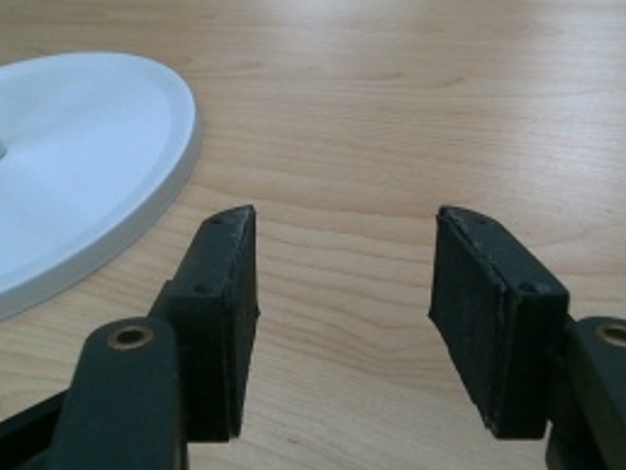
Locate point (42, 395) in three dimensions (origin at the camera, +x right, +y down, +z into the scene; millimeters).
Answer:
(-88, 52, 171)

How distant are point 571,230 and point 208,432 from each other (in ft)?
0.532

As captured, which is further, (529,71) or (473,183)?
(529,71)

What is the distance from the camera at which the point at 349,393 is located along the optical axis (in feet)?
0.519

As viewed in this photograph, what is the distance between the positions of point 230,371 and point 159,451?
0.080ft

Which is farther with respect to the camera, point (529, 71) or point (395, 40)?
point (395, 40)

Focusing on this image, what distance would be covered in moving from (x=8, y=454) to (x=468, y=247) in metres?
0.071

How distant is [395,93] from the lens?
0.901 ft

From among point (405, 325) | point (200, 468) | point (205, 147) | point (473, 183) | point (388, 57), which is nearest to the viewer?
point (200, 468)

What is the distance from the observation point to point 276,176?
0.237 meters

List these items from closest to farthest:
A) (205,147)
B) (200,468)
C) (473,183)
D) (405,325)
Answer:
(200,468)
(405,325)
(473,183)
(205,147)

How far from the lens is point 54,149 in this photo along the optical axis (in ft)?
0.847

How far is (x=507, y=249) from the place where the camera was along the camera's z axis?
0.085 metres

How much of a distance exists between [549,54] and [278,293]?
0.205m

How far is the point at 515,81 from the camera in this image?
26.9 cm

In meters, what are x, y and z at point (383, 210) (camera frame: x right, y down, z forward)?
(0.028, -0.010, 0.213)

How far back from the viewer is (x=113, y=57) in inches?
12.61

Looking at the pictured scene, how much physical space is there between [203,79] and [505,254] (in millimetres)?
266

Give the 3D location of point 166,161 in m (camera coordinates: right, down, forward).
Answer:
(-0.065, -0.033, 0.237)

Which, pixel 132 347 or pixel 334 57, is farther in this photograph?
pixel 334 57

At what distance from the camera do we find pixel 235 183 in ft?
0.778

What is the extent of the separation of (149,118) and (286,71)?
0.086 m

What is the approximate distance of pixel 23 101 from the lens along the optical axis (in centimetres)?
29.6
